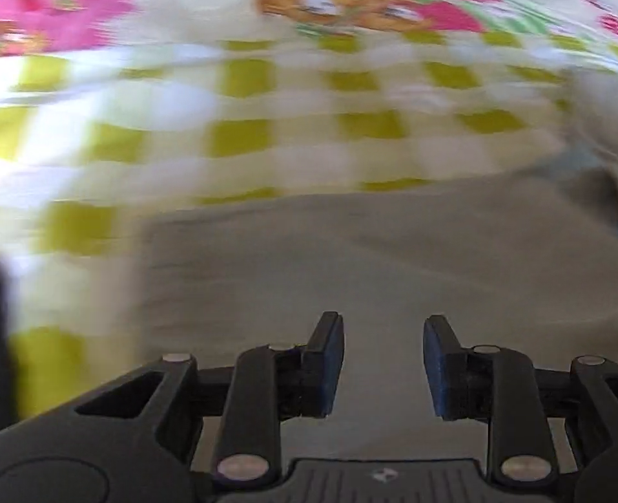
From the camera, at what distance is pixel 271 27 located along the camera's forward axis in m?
0.611

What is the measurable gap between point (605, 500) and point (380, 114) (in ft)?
1.307

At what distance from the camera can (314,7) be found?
2.249 ft

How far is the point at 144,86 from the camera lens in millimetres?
434

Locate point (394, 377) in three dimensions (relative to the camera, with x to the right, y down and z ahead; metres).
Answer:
(0.039, 0.060, 0.220)

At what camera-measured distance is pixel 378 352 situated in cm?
23.1

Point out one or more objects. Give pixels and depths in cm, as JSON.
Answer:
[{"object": "bed", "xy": [251, 101], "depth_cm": 43.9}]

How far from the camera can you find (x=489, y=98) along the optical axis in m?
0.441

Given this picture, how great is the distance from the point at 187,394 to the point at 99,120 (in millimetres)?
378

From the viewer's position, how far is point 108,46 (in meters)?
0.487

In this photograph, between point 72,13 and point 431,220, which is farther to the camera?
point 72,13

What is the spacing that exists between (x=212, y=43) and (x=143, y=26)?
0.119 m

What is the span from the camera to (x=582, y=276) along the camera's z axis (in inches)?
9.80

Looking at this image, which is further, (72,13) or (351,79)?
(72,13)

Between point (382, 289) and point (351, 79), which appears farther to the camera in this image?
point (351, 79)

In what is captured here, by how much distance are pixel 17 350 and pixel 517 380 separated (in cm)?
24.7

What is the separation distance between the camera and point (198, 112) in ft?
1.397

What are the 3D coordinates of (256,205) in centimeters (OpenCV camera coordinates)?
(-3.5, -3.0, 31.4)
